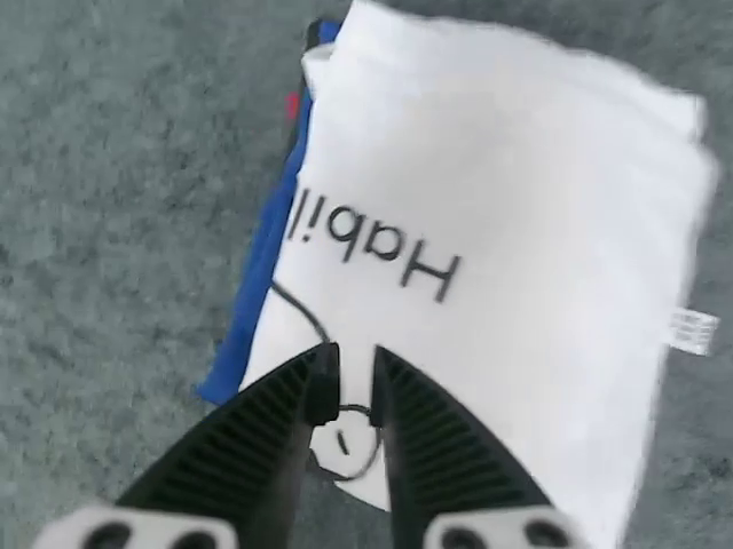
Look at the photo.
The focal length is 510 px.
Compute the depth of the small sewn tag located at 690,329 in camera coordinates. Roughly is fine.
28 centimeters

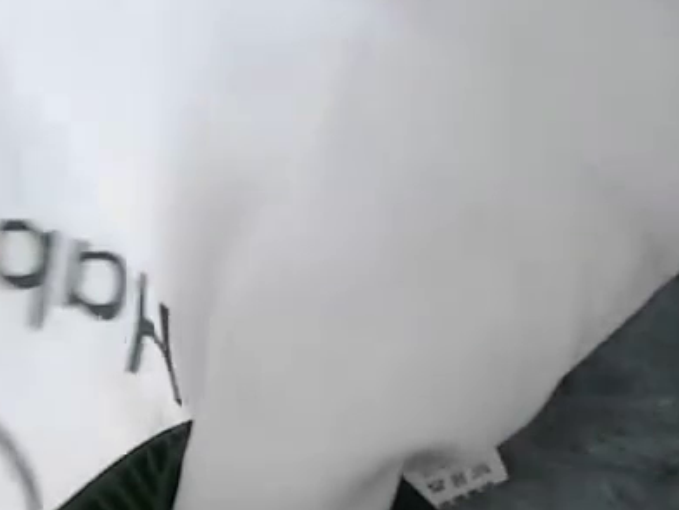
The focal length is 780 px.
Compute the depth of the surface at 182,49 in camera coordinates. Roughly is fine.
18 centimeters

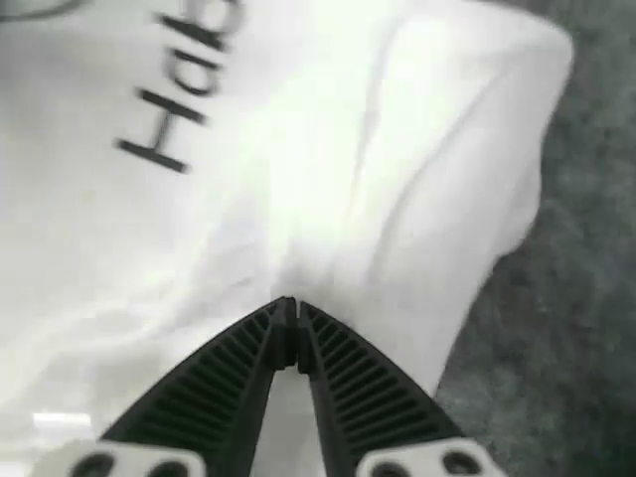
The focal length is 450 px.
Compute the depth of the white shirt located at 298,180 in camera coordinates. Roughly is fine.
13 centimeters

